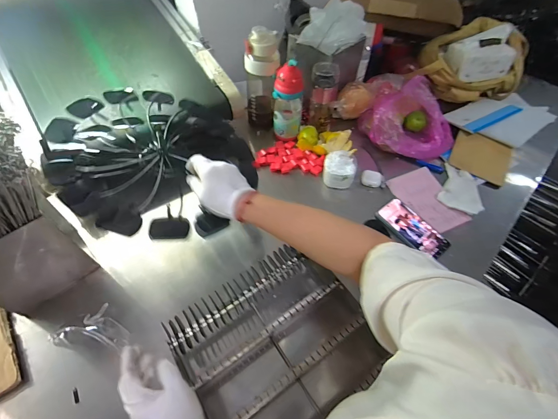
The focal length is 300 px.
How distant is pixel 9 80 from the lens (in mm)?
690

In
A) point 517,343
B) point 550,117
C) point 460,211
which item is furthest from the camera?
point 550,117

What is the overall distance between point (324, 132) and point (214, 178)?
47.5 cm

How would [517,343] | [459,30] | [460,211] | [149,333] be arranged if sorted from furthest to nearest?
[459,30] > [460,211] > [149,333] > [517,343]

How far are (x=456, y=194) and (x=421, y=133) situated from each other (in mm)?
238

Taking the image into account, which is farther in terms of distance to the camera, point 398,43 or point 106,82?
point 398,43

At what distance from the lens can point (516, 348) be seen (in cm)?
19.9

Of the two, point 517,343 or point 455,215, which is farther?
point 455,215

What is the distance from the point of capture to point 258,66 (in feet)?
2.44

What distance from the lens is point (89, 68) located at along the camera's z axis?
2.440 feet

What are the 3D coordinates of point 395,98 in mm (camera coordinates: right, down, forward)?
(333, -318, 863)

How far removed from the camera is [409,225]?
0.68m

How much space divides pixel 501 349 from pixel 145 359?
1.453 feet

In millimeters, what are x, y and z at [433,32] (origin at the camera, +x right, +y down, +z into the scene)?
(482, -551, 941)

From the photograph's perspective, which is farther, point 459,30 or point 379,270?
point 459,30

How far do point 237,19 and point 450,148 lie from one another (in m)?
0.76

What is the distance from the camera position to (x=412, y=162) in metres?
0.80

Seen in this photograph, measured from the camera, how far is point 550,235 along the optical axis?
1127 mm

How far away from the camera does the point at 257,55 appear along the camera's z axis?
0.71 m

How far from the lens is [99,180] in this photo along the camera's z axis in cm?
48.9

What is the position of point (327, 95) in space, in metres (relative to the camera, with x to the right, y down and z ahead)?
(0.122, -0.287, 0.765)

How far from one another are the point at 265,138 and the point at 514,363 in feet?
2.62

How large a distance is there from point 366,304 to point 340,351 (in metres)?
0.38
